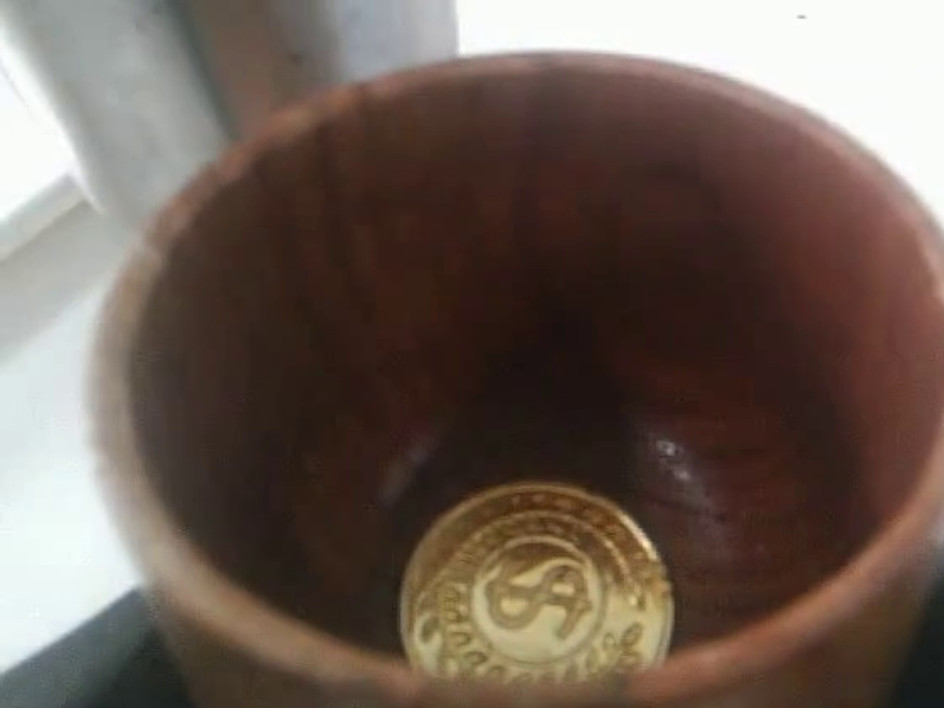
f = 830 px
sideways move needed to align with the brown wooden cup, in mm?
Right: 10 mm.
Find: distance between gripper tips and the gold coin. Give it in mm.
8 mm.
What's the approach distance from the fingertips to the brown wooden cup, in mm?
7 mm.
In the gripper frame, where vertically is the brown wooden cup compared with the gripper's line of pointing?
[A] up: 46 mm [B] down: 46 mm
A
